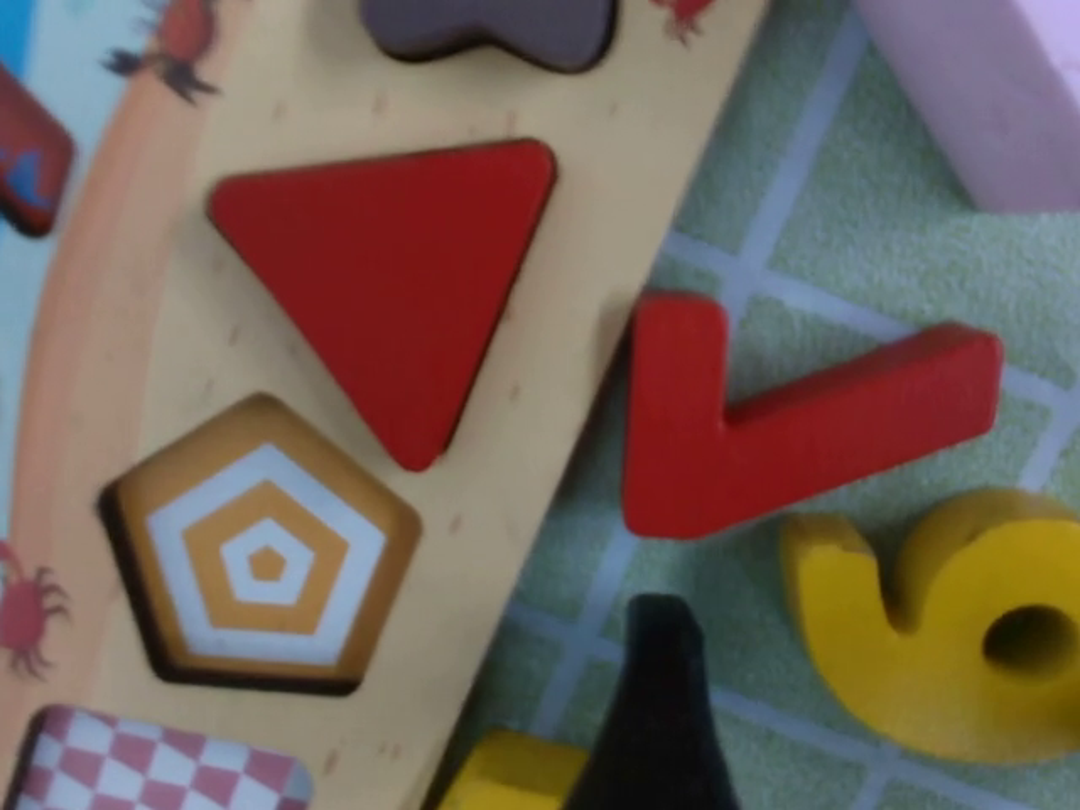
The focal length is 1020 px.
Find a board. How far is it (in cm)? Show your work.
Pixel: (159, 329)
Edge pixels: (56, 246), (563, 466)
Size in pixels = sqrt((563 - 56)^2 + (466 - 246)^2) = 553 px
Actual size ≈ 6.0 cm
Distance from the camera = focal length * actual size / size in pixels = 1020 * 6.0 / 553 = 11.1 cm
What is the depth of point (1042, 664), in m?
0.111
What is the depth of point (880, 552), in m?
0.119
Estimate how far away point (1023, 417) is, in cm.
11.6
